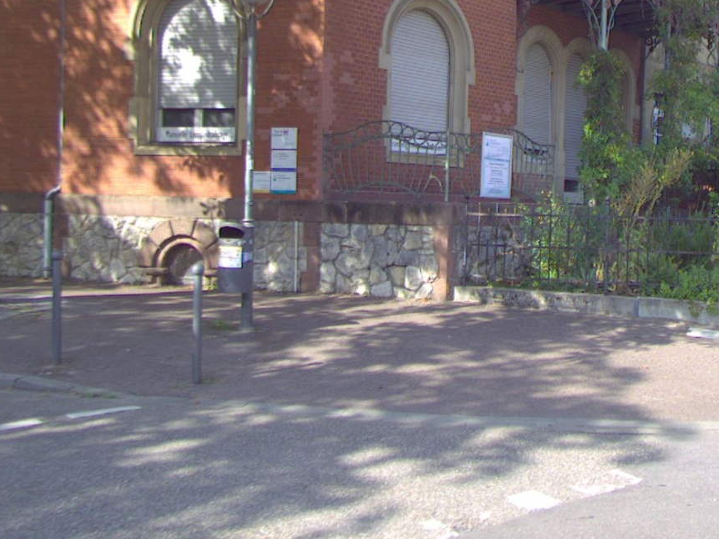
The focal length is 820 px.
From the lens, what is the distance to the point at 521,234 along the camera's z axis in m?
12.0

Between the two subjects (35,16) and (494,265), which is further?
(35,16)

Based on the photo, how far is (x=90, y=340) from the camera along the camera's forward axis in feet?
27.8

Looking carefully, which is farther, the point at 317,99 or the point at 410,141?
the point at 410,141

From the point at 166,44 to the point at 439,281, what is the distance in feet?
18.5

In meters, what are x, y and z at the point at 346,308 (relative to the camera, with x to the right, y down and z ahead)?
(-0.13, 0.47, 10.46)

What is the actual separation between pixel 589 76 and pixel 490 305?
16.5 ft

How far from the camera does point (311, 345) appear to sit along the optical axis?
827 cm

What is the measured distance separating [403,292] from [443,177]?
2878mm

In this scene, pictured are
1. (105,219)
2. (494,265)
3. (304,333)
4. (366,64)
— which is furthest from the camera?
(105,219)

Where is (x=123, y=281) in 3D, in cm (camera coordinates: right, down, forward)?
(-351, 16, 1310)

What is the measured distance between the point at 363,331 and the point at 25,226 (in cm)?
733

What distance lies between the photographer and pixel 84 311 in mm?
10111

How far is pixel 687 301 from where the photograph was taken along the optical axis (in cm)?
975

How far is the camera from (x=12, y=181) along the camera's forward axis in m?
13.9

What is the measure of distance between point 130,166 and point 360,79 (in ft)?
12.3

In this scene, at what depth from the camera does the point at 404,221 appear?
1140cm

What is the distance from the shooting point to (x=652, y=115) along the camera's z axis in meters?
18.0

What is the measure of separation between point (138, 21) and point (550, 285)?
24.0 ft

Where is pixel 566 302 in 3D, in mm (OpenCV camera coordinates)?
(2704, 418, 10494)

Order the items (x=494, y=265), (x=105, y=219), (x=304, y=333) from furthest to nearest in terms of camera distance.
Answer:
(x=105, y=219) > (x=494, y=265) > (x=304, y=333)

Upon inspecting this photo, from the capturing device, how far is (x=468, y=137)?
11360 millimetres

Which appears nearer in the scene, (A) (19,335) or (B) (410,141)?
(A) (19,335)
